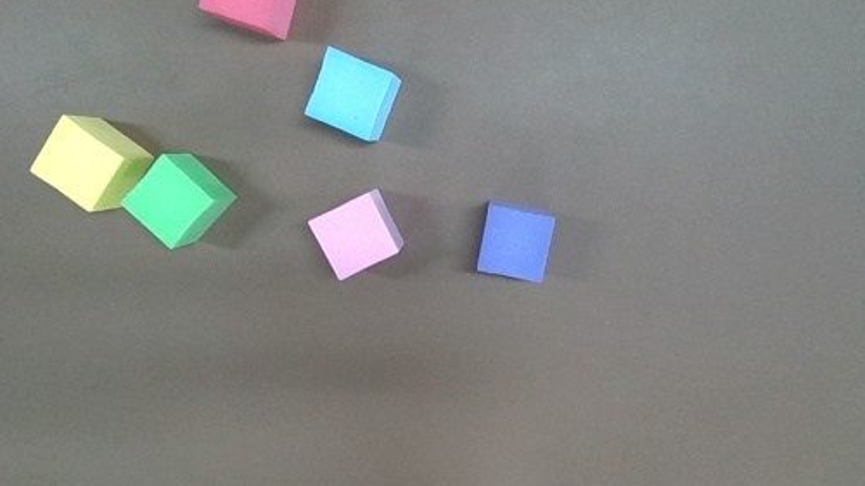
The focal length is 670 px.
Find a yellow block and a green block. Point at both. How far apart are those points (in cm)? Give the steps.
Yellow block: at (92, 163), depth ~ 58.3 cm
Green block: at (180, 198), depth ~ 59.0 cm
Offset across the image ~ 8.1 cm
Depth offset = 59.0 - 58.3 = 0.7 cm
Total distance = sqrt(offset across the image**2 + depth offset**2) = sqrt(8.1**2 + 0.7**2) = 8.1 cm
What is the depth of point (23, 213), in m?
0.653
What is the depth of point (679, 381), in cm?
68.3
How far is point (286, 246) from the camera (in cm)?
65.9
